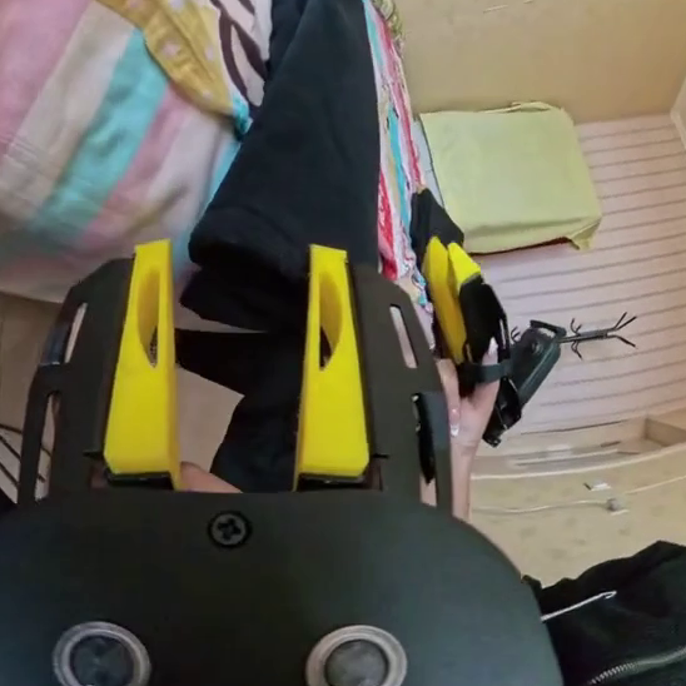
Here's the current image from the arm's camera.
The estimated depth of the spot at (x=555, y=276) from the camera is 257.0 centimetres.
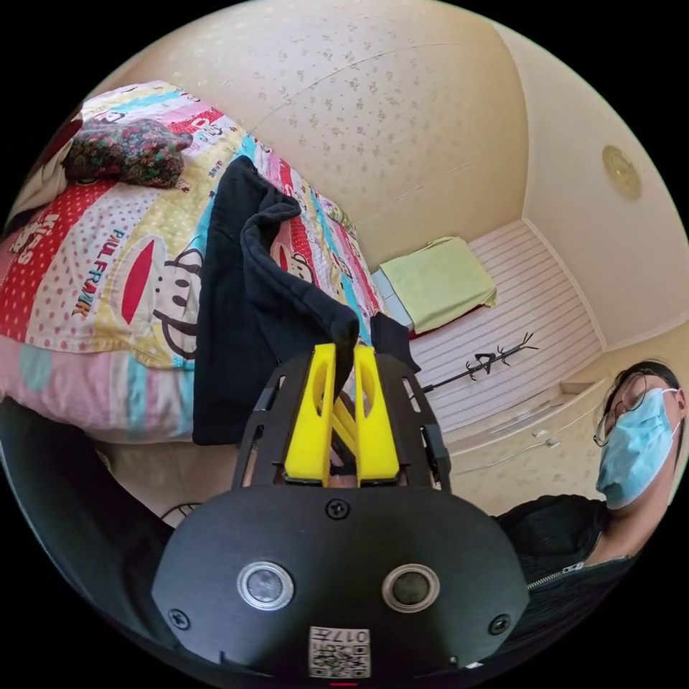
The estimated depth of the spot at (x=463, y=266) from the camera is 218.0 centimetres.
